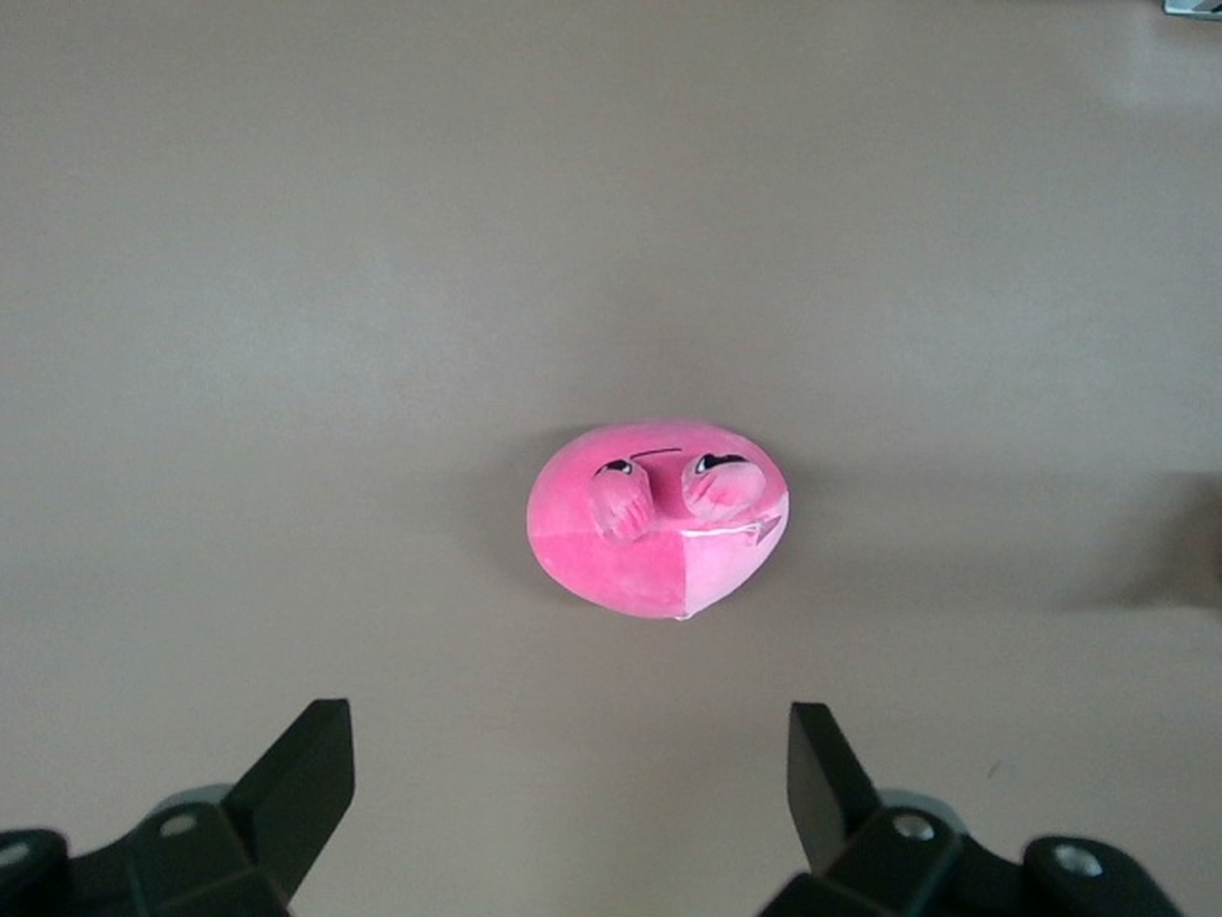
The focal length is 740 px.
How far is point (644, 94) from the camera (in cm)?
58.8
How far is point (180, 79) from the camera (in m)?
0.575
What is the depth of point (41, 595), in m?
0.611
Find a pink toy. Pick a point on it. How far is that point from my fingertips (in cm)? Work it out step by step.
Where the fingertips would meet: at (570, 746), depth ≈ 16.4 cm
Pink toy: at (655, 516), depth ≈ 47.0 cm
Ahead = object depth - fingertip depth = 47.0 - 16.4 = 30.6 cm
Right of the fingertips ≈ 3.5 cm
Down from the fingertips ≈ -3.1 cm
Distance = √(ahead² + right² + down²) = √(30.6² + 3.5² + (-3.1)²) = 31.0 cm
